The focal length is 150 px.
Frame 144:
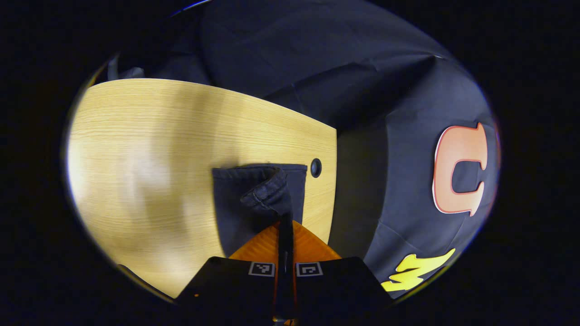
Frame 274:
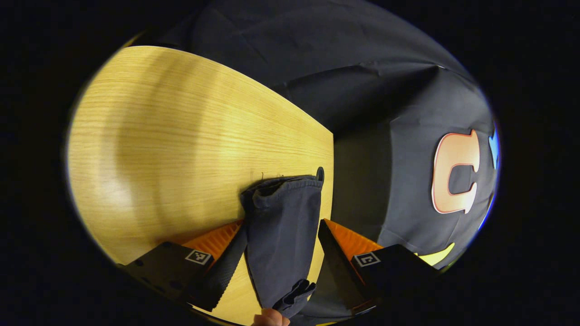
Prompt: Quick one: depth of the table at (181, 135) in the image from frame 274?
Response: 89 mm

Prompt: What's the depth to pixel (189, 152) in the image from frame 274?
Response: 97 mm

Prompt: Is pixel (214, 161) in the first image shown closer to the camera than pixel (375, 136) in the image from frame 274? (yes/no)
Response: yes

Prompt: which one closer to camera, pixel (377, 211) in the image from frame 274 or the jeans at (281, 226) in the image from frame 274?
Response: the jeans at (281, 226) in the image from frame 274

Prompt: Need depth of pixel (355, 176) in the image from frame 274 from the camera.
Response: 397 mm

